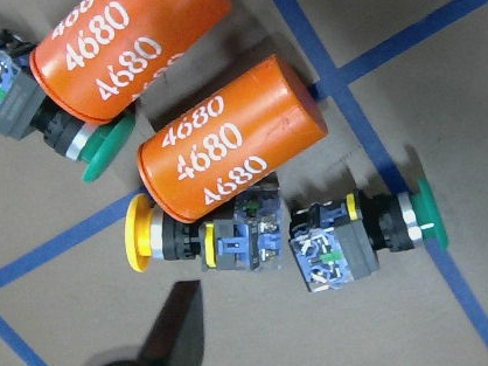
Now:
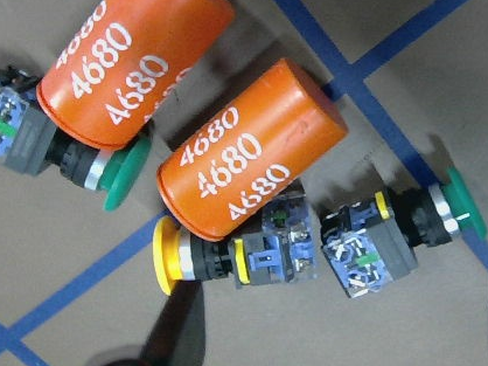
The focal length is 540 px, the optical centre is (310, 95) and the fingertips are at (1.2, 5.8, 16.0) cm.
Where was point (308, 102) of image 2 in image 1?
[293, 100]
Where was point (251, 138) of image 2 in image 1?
[234, 128]
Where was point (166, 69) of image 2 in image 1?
[159, 52]
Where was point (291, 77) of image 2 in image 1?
[278, 74]
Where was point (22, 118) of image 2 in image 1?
[12, 82]
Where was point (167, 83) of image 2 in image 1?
[158, 66]
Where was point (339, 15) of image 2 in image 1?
[332, 20]
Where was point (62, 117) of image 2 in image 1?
[52, 86]
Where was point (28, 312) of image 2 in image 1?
out of view
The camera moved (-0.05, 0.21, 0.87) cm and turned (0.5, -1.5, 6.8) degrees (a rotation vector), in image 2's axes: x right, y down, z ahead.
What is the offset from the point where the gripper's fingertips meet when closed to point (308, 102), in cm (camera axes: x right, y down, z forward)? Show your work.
Same point in image 1: (293, 100)
Lens distortion: small
Corrected for the turn = (293, 100) rotated by (-0.5, 1.5, -6.8) degrees = (308, 106)
Shift in y = 106 - 102 = 4 px, too small to triangulate
Depth ≈ 22.5 cm
Right of the camera = (x - centre x) · depth / focal length = (308 - 310) · 22.5 / 540 = -0.1 cm
Down from the camera = (y - centre y) · depth / focal length = (102 - 95) · 22.5 / 540 = 0.3 cm
From the fingertips = (right, down, depth) - fingertips = (-0.1, 0.3, 22.5) - (1.2, 5.8, 16.0) = (-1.3, -5.5, 6.5) cm
Would the fingertips close on that exact spot? no
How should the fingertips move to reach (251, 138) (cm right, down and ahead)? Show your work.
Same point in image 1: (234, 128)
Lens distortion: small
Corrected for the turn = (234, 128) rotated by (-0.5, 1.5, -6.8) degrees = (253, 141)
Shift in y = 141 - 138 = 3 px, too small to triangulate
Depth ≈ 22.9 cm
Right of the camera = (x - centre x) · depth / focal length = (251 - 310) · 22.9 / 540 = -2.5 cm
Down from the camera = (y - centre y) · depth / focal length = (138 - 95) · 22.9 / 540 = 1.8 cm
From the fingertips = (right, down, depth) - fingertips = (-2.5, 1.8, 22.9) - (1.2, 5.8, 16.0) = (-3.7, -4.0, 6.9) cm
Would the fingertips close on that exact spot? no
